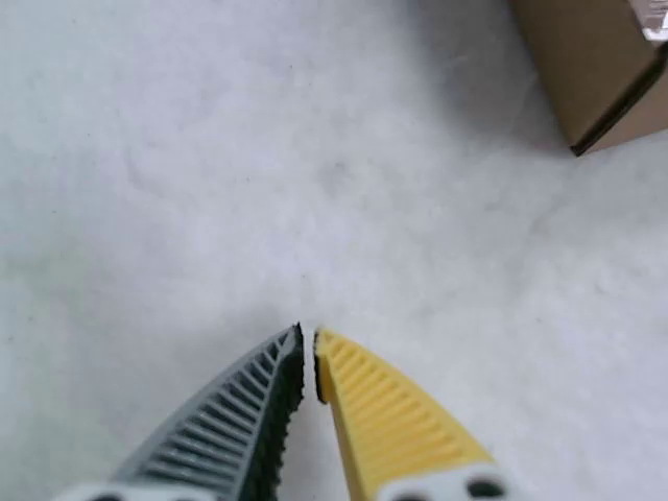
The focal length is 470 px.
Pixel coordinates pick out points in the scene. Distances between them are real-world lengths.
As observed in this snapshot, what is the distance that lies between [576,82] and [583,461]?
12.3 centimetres

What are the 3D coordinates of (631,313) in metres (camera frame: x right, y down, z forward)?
(0.099, 0.021, 0.158)

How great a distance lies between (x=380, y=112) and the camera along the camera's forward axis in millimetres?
184

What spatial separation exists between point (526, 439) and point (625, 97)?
11.0 centimetres

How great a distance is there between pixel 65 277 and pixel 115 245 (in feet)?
0.077

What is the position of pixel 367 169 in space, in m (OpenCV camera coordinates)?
(0.013, -0.031, 0.180)

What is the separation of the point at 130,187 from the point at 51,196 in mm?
35

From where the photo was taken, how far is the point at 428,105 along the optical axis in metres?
0.181

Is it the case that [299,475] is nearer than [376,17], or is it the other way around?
[299,475]

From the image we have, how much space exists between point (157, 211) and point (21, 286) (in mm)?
62

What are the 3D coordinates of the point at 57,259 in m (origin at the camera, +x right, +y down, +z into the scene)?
(-0.111, 0.003, 0.189)

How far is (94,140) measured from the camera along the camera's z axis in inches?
7.80

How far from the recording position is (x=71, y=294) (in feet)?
0.609

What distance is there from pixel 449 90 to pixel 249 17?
0.294 ft

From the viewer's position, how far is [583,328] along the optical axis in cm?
15.8

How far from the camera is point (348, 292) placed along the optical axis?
171 millimetres

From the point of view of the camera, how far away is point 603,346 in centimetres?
15.6

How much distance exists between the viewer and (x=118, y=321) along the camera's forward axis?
18.1 cm

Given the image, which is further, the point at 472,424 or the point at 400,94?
the point at 400,94

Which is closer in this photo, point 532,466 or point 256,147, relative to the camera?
point 532,466

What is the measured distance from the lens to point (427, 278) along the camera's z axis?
0.169 metres
